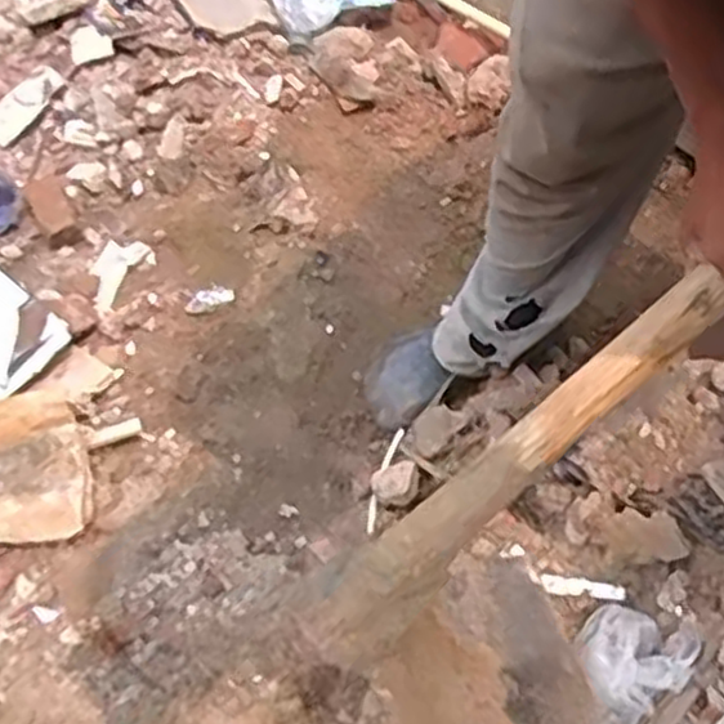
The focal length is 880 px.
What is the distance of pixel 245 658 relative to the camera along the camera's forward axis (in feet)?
2.942

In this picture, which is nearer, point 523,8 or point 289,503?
point 523,8

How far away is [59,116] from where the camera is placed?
1243 millimetres

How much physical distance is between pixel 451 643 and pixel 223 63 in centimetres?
86.7

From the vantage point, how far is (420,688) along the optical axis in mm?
609

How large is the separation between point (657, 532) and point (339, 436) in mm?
378

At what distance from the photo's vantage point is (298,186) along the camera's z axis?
46.39 inches

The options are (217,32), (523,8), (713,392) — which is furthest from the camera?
(217,32)

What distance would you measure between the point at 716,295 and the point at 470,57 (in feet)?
2.858

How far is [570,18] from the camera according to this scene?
0.602 m

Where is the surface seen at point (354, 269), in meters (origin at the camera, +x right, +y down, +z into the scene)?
(-0.007, -0.119, 1.122)

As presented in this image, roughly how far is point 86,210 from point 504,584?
0.773 metres

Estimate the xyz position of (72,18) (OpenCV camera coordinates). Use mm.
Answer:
(-403, -483, 1235)

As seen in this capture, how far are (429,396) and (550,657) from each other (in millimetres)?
373

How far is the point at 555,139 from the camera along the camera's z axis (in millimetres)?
660

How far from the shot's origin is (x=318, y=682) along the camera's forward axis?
34.87 inches

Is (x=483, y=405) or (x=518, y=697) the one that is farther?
(x=483, y=405)

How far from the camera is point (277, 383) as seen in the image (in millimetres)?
1059

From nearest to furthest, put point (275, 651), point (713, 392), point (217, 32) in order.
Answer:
1. point (713, 392)
2. point (275, 651)
3. point (217, 32)

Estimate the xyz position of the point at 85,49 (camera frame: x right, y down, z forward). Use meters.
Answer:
(-0.384, -0.439, 1.238)

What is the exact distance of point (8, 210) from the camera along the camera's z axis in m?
1.207

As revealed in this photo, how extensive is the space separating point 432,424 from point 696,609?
1.121 feet
